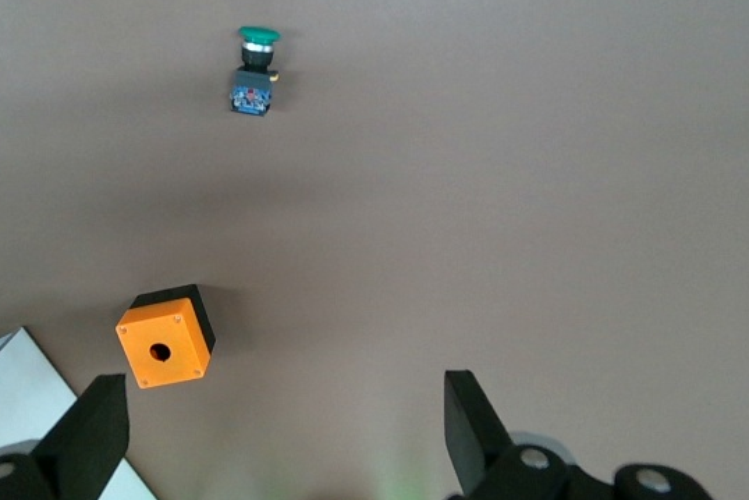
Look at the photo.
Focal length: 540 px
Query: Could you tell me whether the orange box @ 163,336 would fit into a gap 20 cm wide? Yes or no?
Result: yes
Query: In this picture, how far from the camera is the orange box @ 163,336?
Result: 22 in
